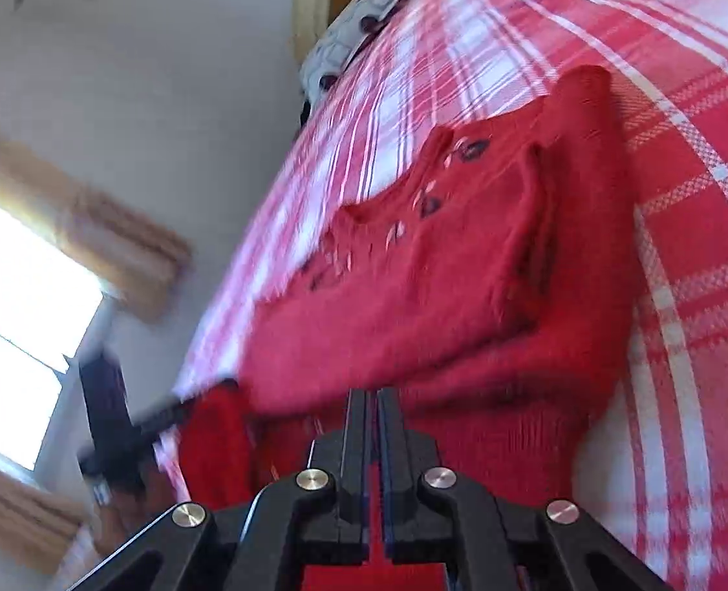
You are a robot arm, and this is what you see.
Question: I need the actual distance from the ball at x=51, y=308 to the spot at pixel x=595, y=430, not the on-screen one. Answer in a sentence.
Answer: I can't find the ball in this picture.

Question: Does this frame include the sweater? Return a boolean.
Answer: True

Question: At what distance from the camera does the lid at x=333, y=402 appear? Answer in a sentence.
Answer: I can't see the lid here.

